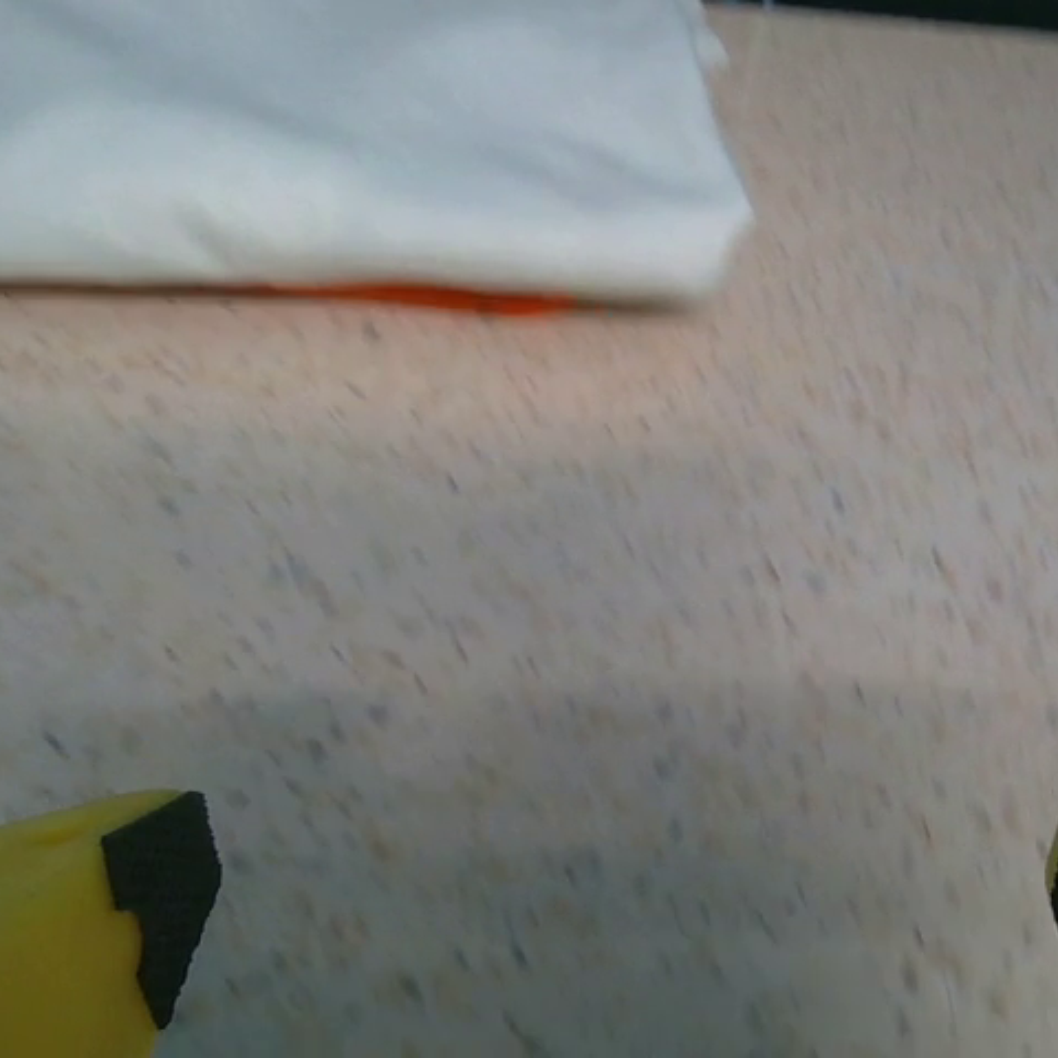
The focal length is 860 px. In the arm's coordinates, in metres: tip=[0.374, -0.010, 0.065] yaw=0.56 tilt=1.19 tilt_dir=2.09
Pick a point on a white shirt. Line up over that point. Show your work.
White shirt: pixel (307, 133)
Where the gripper would land: (589, 970)
Offset right in the picture: about -0.076 m
Offset up in the picture: about 0.165 m
Picture right, in the arm's axes = (cos(yaw), sin(yaw)) = (cos(0.56), sin(0.56)) = (0.847, 0.531)
Picture up, in the arm's axes = (-sin(yaw), cos(yaw)) = (-0.531, 0.847)
Move = offset right * picture right + offset up * picture up = -0.076 * (0.847, 0.531) + 0.165 * (-0.531, 0.847) = (-0.152, 0.099) m
Target = tip + move = (0.374, -0.010) + (-0.152, 0.099) = (0.222, 0.089) m
Length of the move = sqrt((-0.152)^2 + 0.099^2) = 0.181 m
Already lined up (within 0.02 m)? 0.181 >= 0.02, so no
